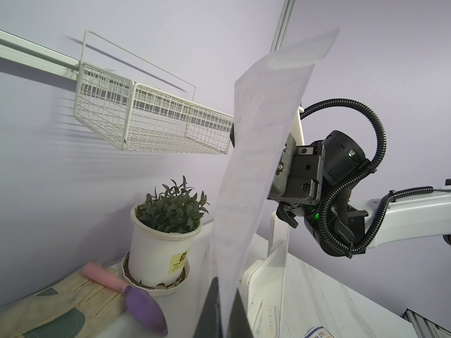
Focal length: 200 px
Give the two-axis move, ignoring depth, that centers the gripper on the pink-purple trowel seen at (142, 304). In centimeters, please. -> left 15.7 cm and down 28.5 cm
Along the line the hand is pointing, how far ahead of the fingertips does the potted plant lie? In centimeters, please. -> roughly 28.8 cm
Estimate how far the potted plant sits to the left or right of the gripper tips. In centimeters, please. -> left 13.1 cm
